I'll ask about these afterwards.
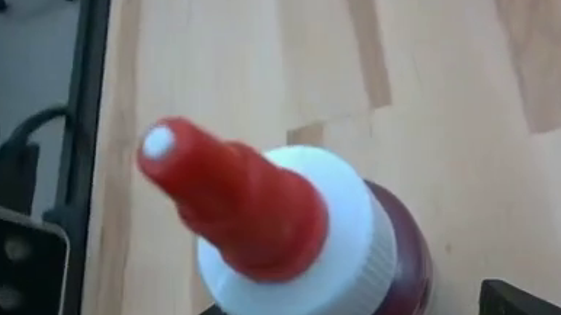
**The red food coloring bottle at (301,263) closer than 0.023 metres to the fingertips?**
no

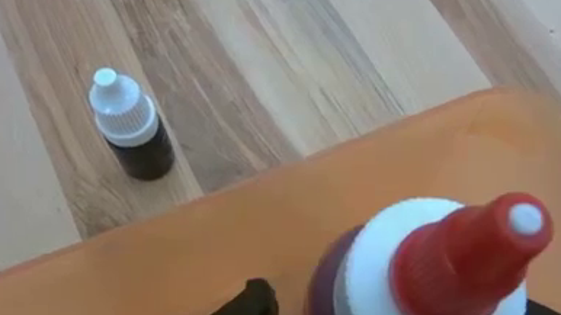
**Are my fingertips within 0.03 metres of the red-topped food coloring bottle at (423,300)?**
no

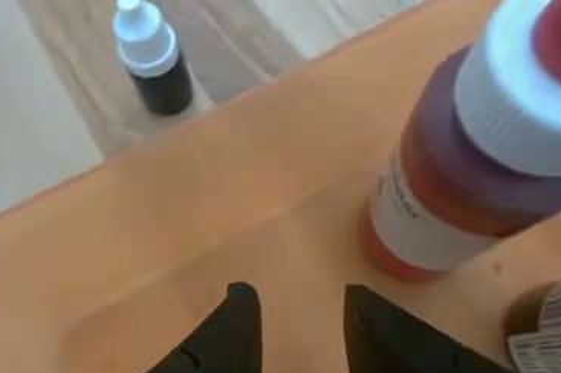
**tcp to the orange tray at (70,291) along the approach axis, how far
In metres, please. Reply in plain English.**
That'd be 0.048 metres.

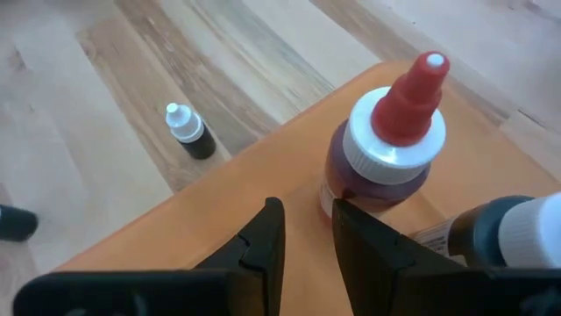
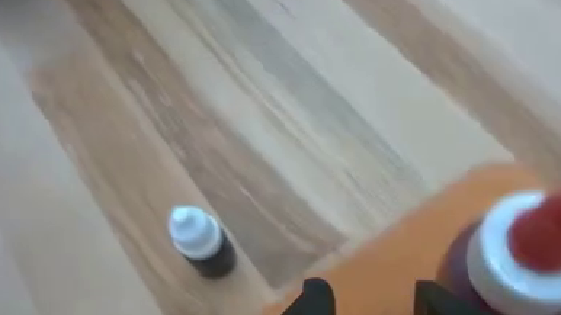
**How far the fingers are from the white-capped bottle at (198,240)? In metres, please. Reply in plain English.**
That's about 0.090 metres.

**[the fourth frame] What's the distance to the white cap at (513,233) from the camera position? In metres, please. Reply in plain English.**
That's 0.076 metres.

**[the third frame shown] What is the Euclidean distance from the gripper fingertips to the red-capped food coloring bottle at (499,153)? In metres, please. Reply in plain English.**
The gap is 0.050 metres.

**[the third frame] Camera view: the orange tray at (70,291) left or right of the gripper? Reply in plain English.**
I'd say left.

